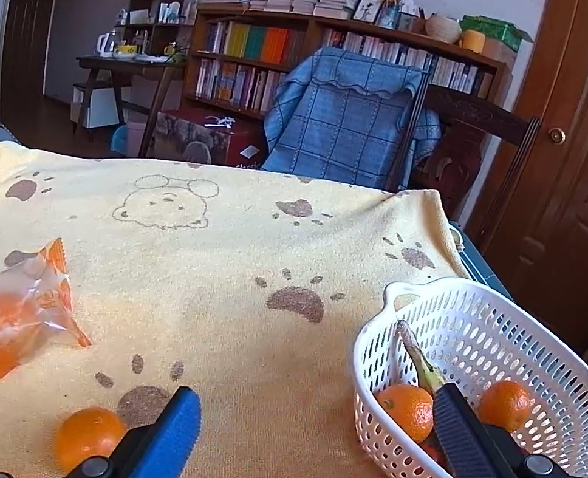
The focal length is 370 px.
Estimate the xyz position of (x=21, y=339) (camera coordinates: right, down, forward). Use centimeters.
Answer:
(-16.8, 5.4, 17.8)

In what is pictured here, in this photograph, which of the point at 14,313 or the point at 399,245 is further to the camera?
the point at 399,245

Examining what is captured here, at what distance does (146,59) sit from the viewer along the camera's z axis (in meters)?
1.914

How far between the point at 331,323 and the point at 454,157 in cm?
104.2

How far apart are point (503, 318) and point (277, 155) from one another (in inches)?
51.42

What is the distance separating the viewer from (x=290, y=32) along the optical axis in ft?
5.301

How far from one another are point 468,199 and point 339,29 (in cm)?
91.8

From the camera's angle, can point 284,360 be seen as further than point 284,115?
No

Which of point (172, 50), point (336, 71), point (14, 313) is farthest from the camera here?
point (172, 50)

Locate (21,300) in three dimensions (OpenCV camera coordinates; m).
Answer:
(-0.169, 0.031, 0.184)

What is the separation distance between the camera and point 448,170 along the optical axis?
3.790ft

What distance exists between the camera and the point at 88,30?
10.184 ft

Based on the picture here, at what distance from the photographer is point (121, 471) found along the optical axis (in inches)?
2.54

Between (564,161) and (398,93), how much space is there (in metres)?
0.730

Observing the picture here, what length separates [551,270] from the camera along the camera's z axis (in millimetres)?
1300

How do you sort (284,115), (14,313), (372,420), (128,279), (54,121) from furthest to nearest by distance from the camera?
(54,121) → (284,115) → (128,279) → (14,313) → (372,420)

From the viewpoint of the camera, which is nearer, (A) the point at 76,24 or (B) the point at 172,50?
(B) the point at 172,50

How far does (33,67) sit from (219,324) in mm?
5687

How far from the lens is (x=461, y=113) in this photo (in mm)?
1076

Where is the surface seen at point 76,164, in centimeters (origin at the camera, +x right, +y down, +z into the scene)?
(-27.7, -10.4, 41.5)

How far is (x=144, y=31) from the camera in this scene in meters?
2.345

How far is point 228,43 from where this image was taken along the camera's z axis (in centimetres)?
185.6

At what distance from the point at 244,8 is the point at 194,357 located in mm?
1870
